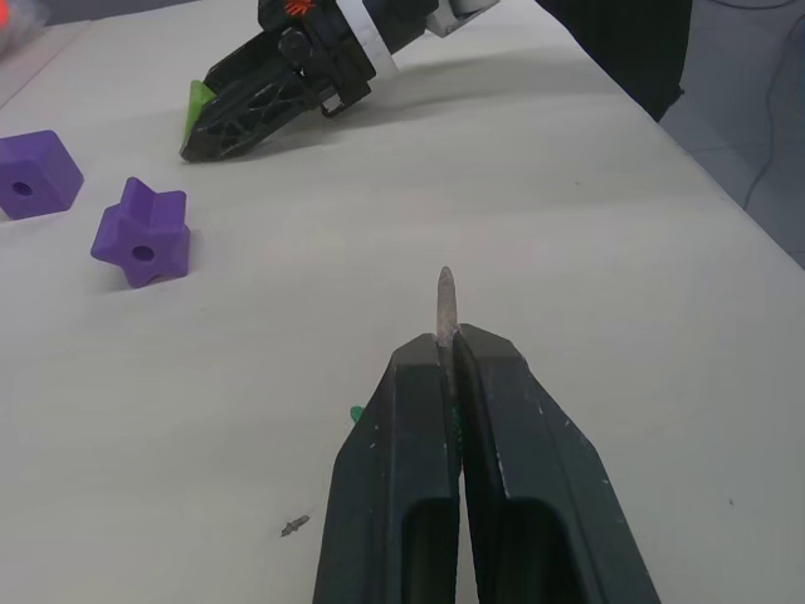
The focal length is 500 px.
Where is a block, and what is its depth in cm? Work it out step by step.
Position in the image: (144, 233)
Opposite edges: (132, 286), (159, 193)
Size in pixels = √((159 − 132)² + (286 − 193)²) = 97 px
Actual size ≈ 3.8 cm
Distance = focal length × actual size ÷ size in pixels = 500 × 3.8 ÷ 97 = 19.6 cm
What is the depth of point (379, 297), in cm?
17.2
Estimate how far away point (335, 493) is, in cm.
6.3
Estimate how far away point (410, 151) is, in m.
0.240
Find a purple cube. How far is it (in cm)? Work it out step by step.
Position in the image: (40, 176)
Opposite edges: (41, 132), (41, 214)
Size in pixels = 214 − 132 = 82 px
Actual size ≈ 3.9 cm
Distance = focal length × actual size ÷ size in pixels = 500 × 3.9 ÷ 82 = 23.8 cm
